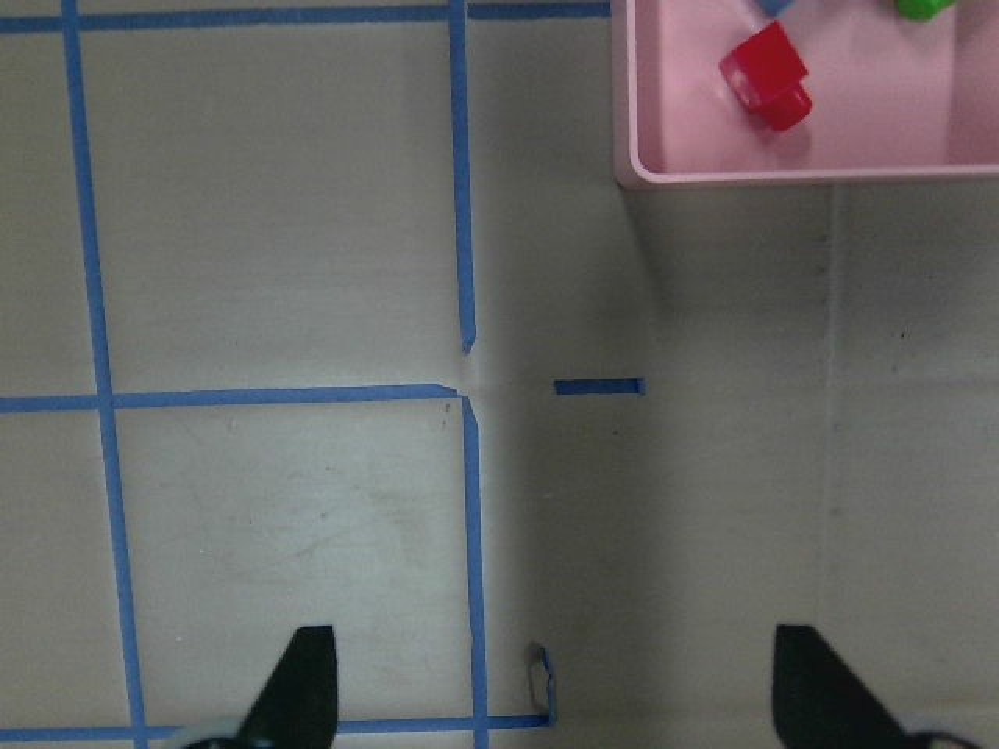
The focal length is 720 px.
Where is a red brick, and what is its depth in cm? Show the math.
Position in the image: (764, 74)
Opposite edges: (745, 41), (798, 122)
Apparent span = √((798 − 745)² + (122 − 41)²) = 97 px
Physical span ≈ 5.9 cm
Distance from the camera = focal length × physical span ÷ apparent span = 720 × 5.9 ÷ 97 = 43.8 cm
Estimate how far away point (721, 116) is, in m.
0.46
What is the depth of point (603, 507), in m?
0.49
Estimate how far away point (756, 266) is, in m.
0.47
